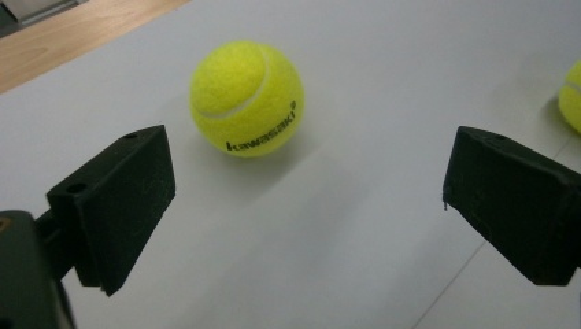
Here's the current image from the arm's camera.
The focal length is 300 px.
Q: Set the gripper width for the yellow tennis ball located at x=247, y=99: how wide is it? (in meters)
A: 0.060
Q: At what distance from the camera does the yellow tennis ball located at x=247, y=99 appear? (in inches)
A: 5.7
